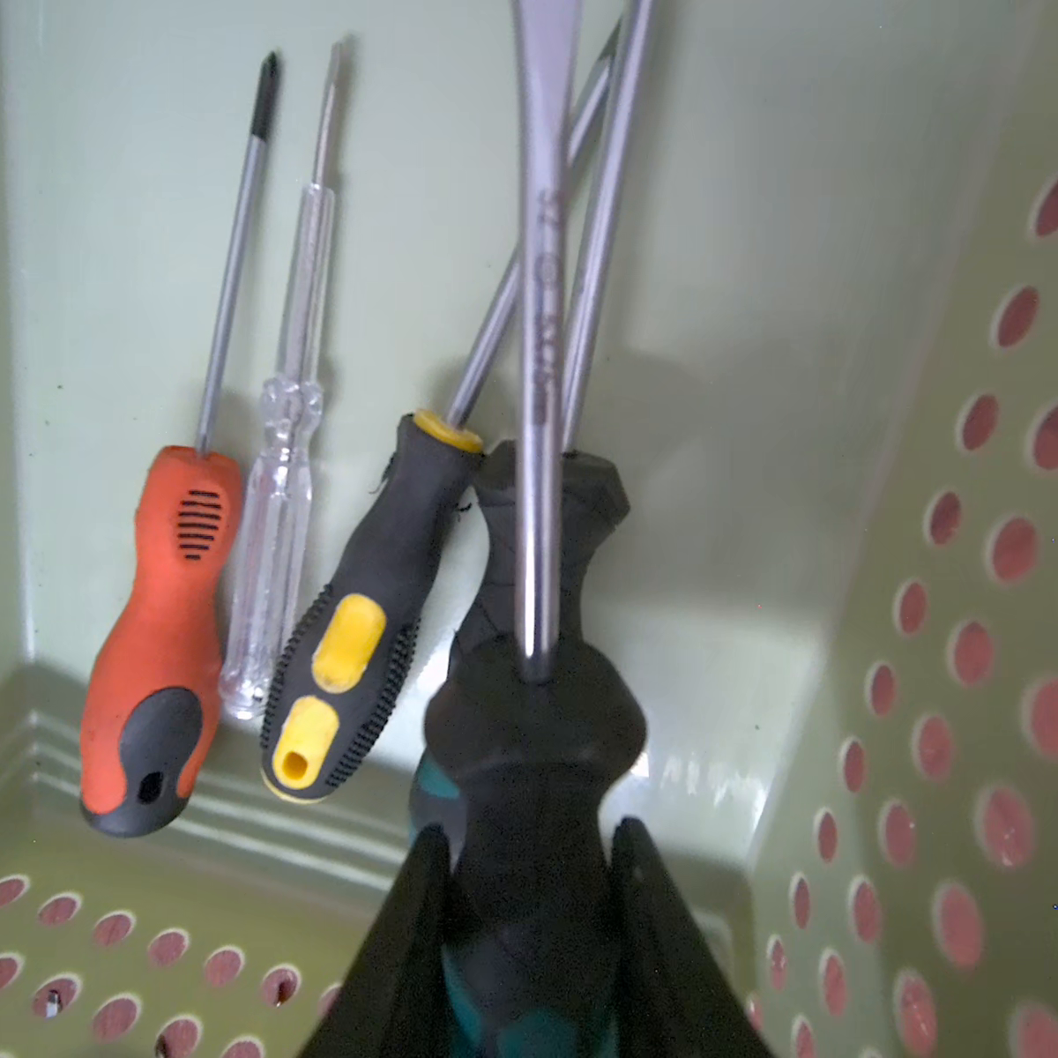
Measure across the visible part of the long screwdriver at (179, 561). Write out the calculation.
True span ~ 15.3 cm
Opposite edges: (126, 836), (278, 64)
Span in pixels = sqrt((278 - 126)**2 + (836 - 64)**2) = 787 px
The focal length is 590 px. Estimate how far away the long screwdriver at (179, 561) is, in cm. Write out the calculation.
Distance from the camera = focal length * true span / span in pixels = 590 * 15.3 / 787 = 11.5 cm
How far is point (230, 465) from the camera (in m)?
0.130
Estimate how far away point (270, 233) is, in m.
0.123
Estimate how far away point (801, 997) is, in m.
0.113
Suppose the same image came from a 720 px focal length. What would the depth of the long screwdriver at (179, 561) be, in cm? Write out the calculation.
Distance from the camera = focal length * true span / span in pixels = 720 * 15.3 / 787 = 14.0 cm
